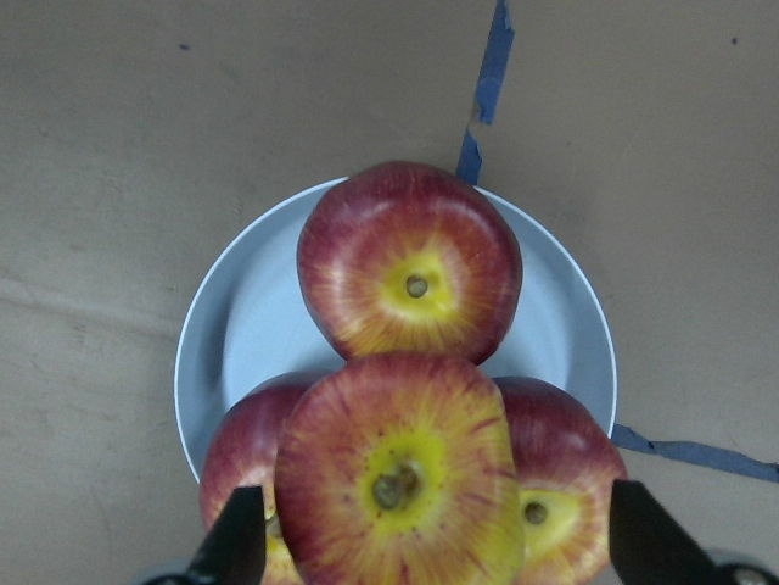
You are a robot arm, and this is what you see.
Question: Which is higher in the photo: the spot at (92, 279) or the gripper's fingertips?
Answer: The spot at (92, 279).

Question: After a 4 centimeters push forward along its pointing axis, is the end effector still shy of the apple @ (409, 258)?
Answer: No.

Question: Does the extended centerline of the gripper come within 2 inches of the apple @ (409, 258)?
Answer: No.

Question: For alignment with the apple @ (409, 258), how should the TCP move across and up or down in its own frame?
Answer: Left by 0.7 centimeters; up by 6.7 centimeters.

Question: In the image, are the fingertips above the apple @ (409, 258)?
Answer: No.

